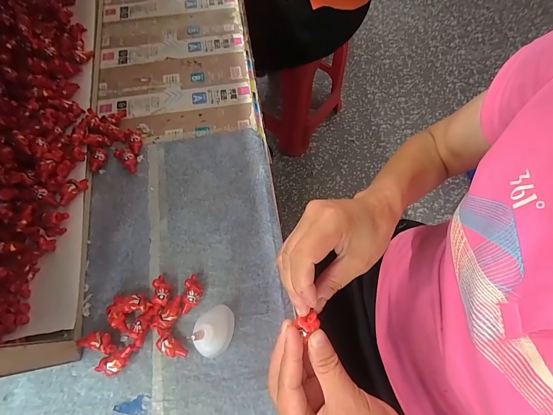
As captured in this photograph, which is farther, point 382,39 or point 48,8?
point 382,39

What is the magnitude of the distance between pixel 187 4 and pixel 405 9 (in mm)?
1428

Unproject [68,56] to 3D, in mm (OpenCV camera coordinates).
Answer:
(-277, -201, 392)

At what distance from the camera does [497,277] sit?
227 millimetres

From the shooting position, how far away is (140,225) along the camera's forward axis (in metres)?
0.343

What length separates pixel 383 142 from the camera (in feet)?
3.987

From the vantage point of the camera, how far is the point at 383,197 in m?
0.280

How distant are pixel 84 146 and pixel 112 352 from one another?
23.7 cm

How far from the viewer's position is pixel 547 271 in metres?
0.192

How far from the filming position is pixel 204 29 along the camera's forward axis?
0.455 meters

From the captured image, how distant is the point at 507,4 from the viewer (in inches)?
58.72

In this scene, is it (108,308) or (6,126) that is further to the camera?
(6,126)

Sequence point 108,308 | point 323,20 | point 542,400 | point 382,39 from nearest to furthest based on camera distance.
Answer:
1. point 542,400
2. point 108,308
3. point 323,20
4. point 382,39

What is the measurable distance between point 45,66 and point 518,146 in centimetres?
52.4

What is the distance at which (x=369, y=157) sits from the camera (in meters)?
1.186

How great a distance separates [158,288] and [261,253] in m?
0.114

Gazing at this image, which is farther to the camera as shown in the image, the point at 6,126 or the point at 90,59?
the point at 90,59

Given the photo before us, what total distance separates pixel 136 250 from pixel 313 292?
218 millimetres

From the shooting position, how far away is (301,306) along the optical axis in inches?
9.33

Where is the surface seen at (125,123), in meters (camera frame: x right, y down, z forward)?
(-0.203, -0.112, 0.394)

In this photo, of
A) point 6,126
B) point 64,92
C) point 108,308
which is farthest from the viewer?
point 64,92

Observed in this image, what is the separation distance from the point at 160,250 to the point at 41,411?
0.582ft

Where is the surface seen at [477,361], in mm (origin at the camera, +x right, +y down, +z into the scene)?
(159, 122, 233)
